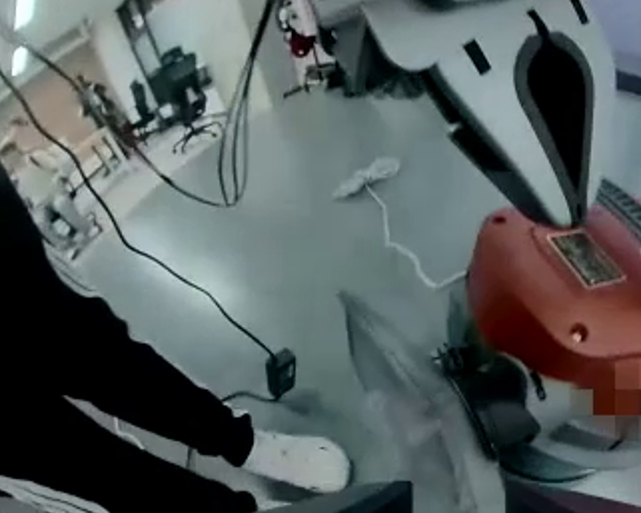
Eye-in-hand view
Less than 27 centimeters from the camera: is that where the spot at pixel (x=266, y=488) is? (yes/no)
No.
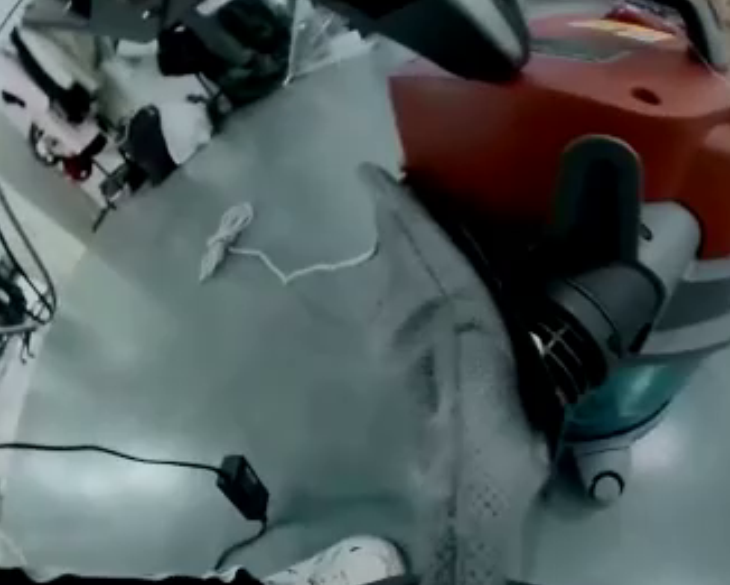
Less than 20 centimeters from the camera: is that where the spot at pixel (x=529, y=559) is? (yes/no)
No.
